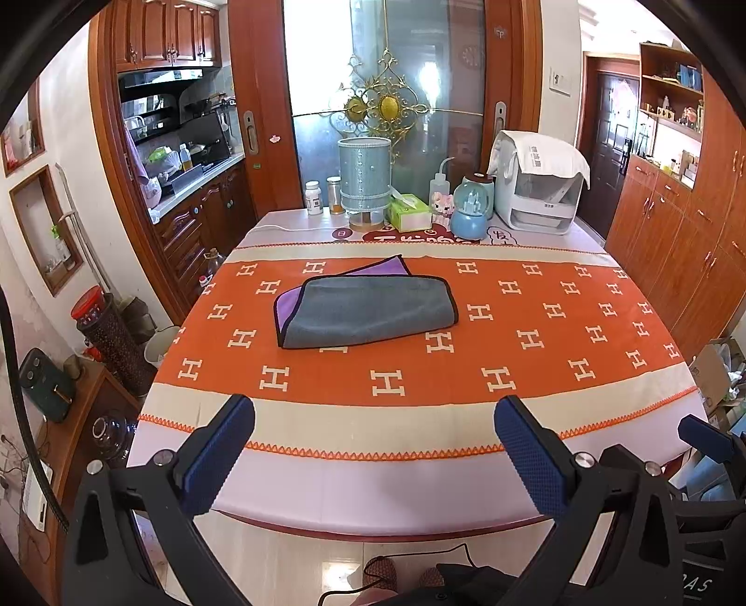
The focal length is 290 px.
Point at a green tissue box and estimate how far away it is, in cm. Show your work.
Position in the image: (409, 216)
Endpoints: (388, 210), (431, 210)
Apparent size = 431 - 388 = 43 px
Real size ~ 11.6 cm
Depth = focal length * real size / apparent size = 290 * 11.6 / 43 = 78.2 cm
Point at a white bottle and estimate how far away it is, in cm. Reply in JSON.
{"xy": [314, 197], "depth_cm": 83.4}
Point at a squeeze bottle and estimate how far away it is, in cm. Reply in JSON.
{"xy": [439, 184], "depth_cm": 76.9}
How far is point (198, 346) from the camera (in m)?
0.47
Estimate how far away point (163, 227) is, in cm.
117.2
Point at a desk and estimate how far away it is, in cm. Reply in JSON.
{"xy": [373, 494], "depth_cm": 29.7}
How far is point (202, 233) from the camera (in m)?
1.55
